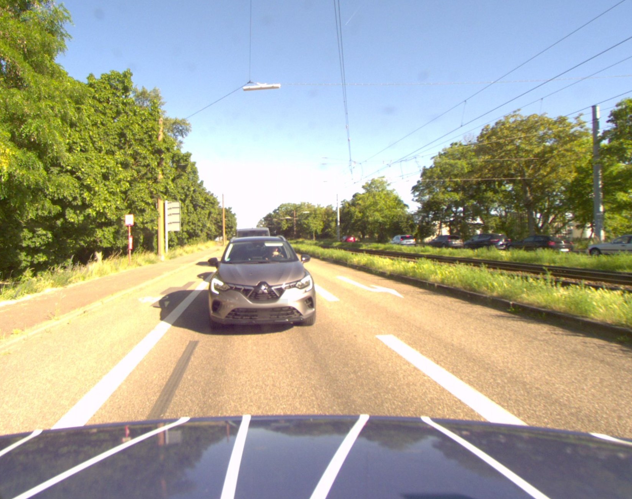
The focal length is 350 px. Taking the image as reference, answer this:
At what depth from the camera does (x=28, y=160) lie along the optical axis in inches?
235

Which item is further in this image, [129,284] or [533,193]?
[533,193]

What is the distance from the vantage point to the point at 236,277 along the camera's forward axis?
223 inches

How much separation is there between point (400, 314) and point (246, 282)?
3.68 meters

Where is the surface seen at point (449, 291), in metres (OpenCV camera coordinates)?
(3.19, 1.05, 9.64)

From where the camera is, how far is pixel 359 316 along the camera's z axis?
7.46 meters

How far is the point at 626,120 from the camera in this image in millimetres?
29356

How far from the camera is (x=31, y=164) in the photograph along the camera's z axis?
19.5 ft

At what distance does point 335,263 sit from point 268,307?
15131 millimetres

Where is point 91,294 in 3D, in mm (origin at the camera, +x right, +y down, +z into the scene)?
(-7017, 1411, 9725)

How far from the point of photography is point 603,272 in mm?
14960

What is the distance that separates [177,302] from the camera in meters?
8.87

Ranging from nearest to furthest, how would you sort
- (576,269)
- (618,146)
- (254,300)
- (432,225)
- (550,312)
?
(254,300)
(550,312)
(576,269)
(618,146)
(432,225)

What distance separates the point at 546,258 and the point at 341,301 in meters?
12.8

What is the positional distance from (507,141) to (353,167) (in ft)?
57.8

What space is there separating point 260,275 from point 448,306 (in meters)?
4.85

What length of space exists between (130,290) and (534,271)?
16114 mm

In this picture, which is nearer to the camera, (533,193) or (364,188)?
(533,193)

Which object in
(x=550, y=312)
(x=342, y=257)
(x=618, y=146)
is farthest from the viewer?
(x=618, y=146)

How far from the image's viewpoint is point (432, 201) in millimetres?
50348

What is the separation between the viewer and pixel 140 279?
13656mm

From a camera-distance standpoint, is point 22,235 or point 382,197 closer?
point 22,235

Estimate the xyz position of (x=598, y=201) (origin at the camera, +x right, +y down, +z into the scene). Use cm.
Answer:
(2088, -369, 3146)
